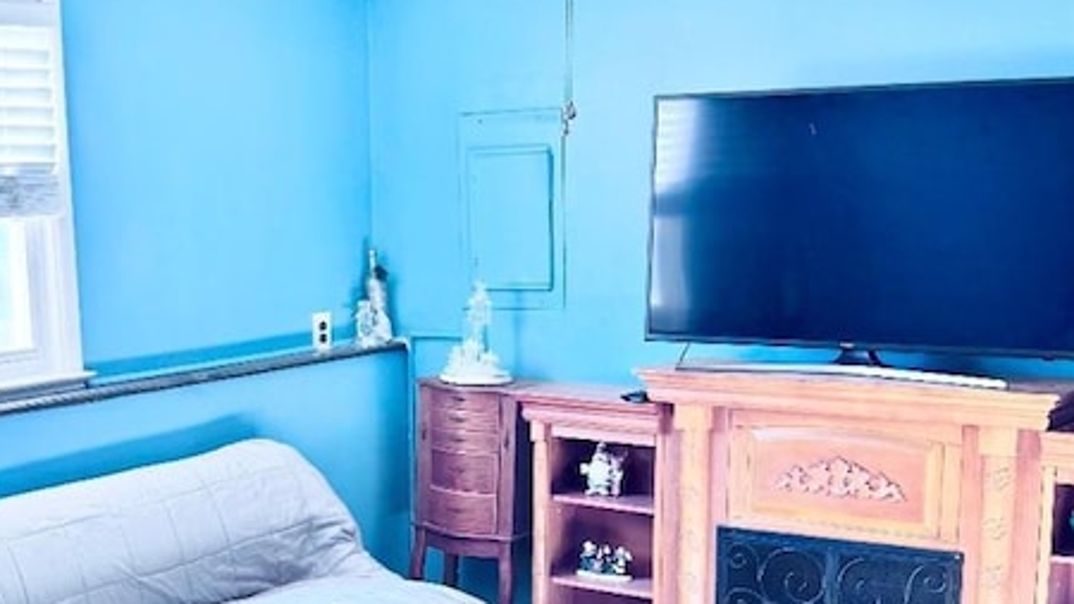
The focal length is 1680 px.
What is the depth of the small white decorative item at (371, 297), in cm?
536.3
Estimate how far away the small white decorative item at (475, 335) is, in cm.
502.3
